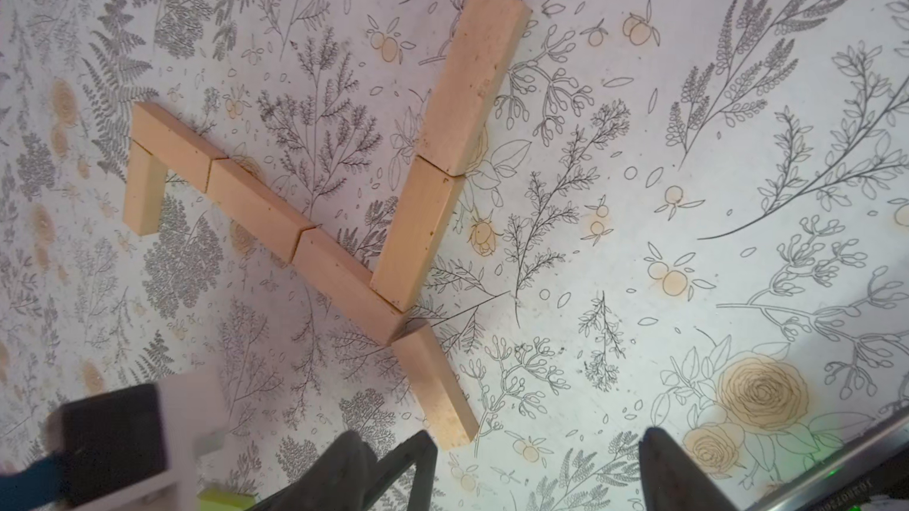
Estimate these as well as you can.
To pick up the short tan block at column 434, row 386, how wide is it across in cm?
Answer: approximately 3 cm
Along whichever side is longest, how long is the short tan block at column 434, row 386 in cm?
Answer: approximately 8 cm
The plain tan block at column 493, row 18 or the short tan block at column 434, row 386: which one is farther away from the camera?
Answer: the short tan block
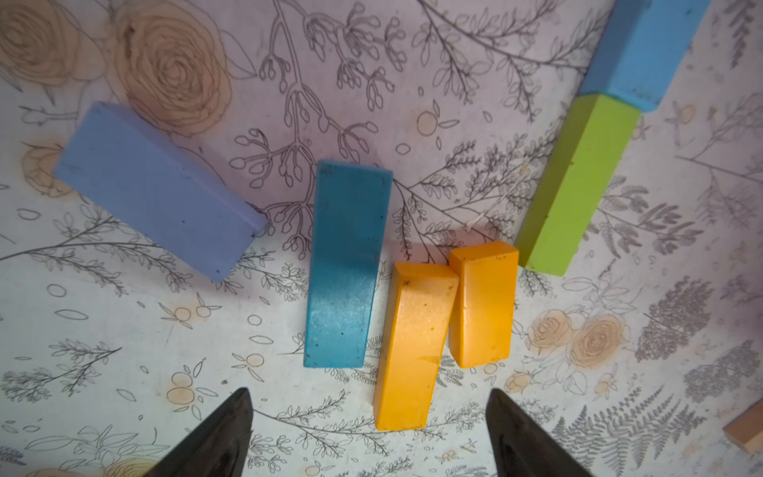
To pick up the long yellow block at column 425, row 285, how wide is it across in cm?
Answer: approximately 3 cm
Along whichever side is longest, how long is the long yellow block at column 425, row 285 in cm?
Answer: approximately 9 cm
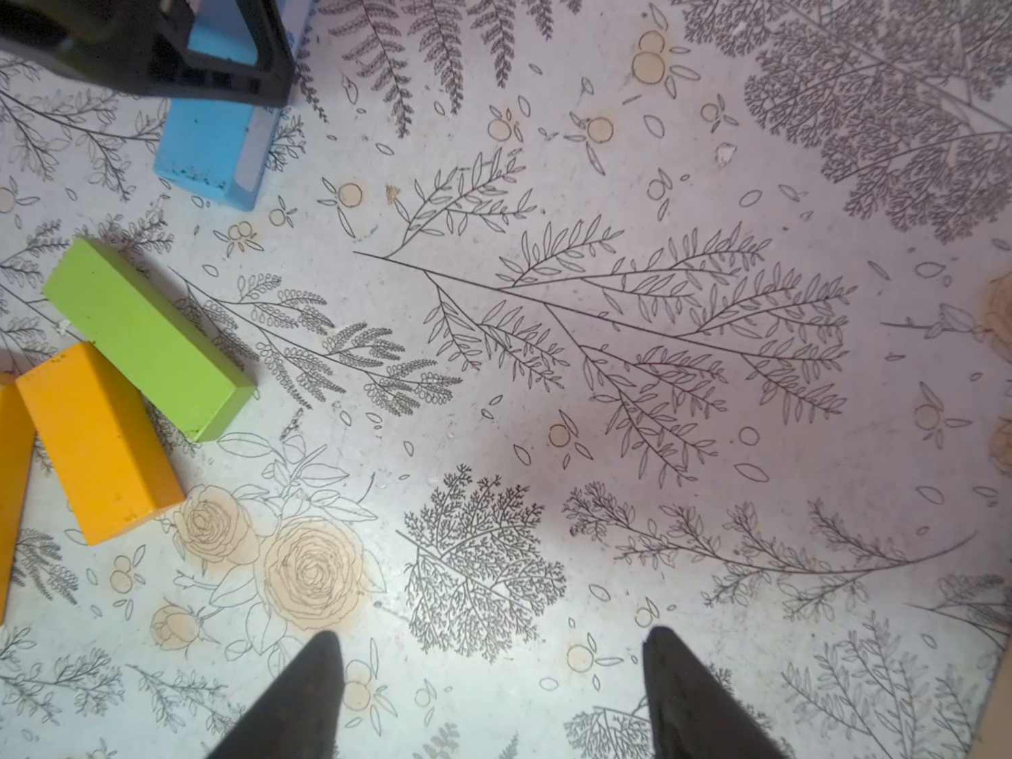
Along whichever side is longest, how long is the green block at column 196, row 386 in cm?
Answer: approximately 8 cm
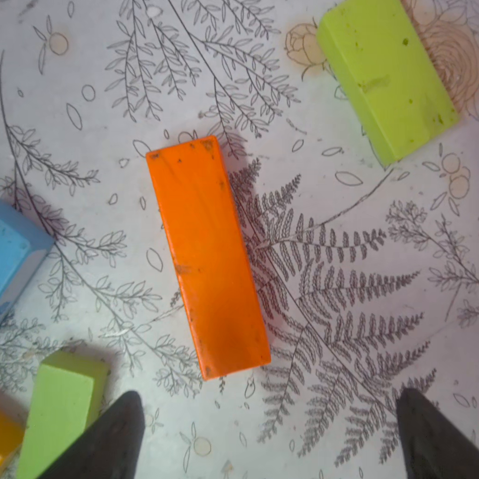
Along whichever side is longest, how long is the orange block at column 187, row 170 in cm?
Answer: approximately 9 cm
